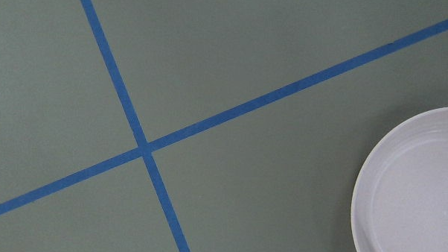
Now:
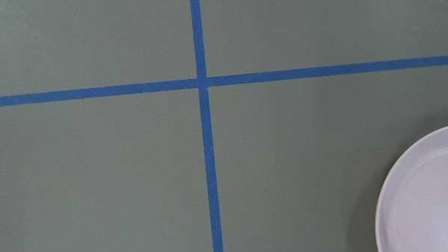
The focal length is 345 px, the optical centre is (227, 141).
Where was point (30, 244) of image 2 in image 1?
out of view
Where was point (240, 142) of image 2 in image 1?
[199, 197]
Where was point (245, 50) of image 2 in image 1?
[178, 104]
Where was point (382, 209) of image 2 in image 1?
[360, 226]
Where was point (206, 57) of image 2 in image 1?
[141, 123]
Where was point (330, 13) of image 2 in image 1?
[251, 40]
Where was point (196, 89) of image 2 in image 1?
[141, 158]
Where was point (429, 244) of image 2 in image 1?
[419, 245]
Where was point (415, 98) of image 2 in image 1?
[363, 99]
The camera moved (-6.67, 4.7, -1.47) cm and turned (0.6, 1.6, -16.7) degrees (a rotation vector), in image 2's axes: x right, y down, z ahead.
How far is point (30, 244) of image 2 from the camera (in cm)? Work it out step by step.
Same point in image 1: out of view, so can't triangulate
Depth: about 35.1 cm
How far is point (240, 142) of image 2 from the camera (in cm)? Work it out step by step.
Same point in image 1: (199, 197)
Lens distortion: small
Corrected for the turn = (199, 197) rotated by (-0.6, -1.6, 16.7) degrees = (174, 189)
Disparity in x = 174 - 240 = -66 px
Pixels from centre = 174 - 227 = -53 px
Depth = (focal length * move right - pixels from centre * move ahead) / disparity = (345 * (-6.67) - (-53) * (-1.47)) / (-66) = (-2301.15 - 77.91) / (-66) = -2379.06 / (-66) = 36.0 cm
